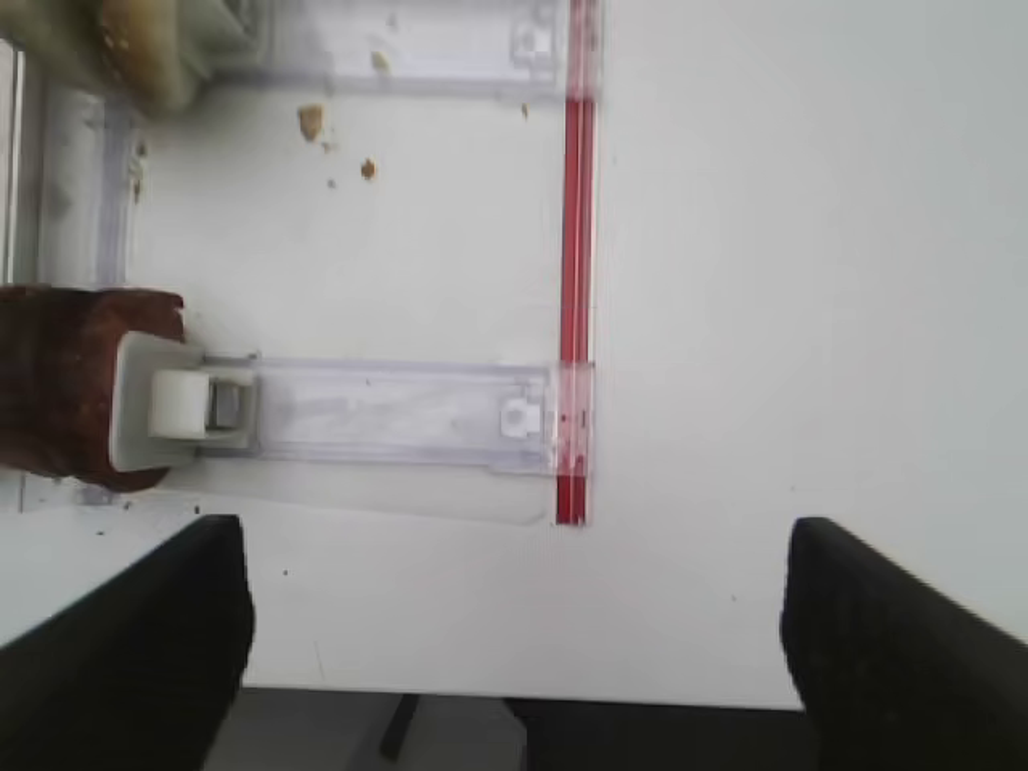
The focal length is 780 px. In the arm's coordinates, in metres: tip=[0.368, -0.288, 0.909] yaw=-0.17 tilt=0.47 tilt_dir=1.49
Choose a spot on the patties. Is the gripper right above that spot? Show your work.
Patties: pixel (73, 402)
Spot straight below the gripper: (532, 496)
Error right in the picture ~ -0.123 m
Error up in the picture ~ 0.030 m
Picture right, in the arm's axes = (cos(yaw), sin(yaw)) = (cos(-0.17), sin(-0.17)) = (0.986, -0.169)
Picture up, in the arm's axes = (-sin(yaw), cos(yaw)) = (0.169, 0.986)
Move = error right * picture right + error up * picture up = -0.123 * (0.986, -0.169) + 0.030 * (0.169, 0.986) = (-0.116, 0.050) m
New position = tip + move = (0.368, -0.288) + (-0.116, 0.050) = (0.252, -0.238) m
Length of the move = sqrt((-0.116)**2 + 0.050**2) = 0.126 m
Lined up (within 0.02 m)? 0.126 >= 0.02, so no
